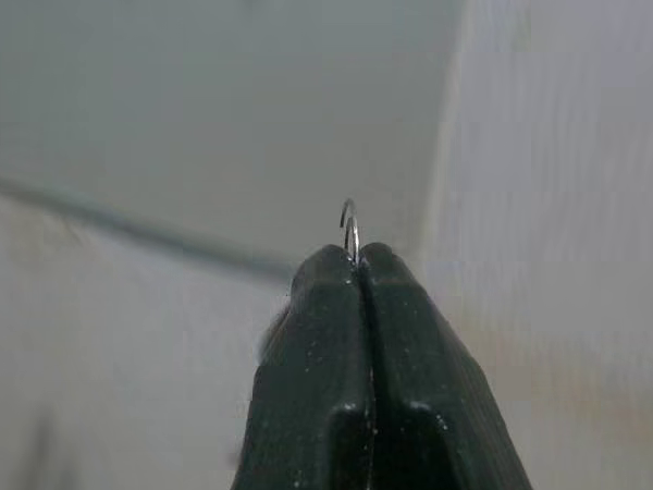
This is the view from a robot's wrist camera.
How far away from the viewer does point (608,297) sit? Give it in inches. 5.6 inches, roughly.
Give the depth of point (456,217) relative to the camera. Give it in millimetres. The depth is 152 millimetres.
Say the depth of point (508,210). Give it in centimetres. Maybe 14.5 centimetres.
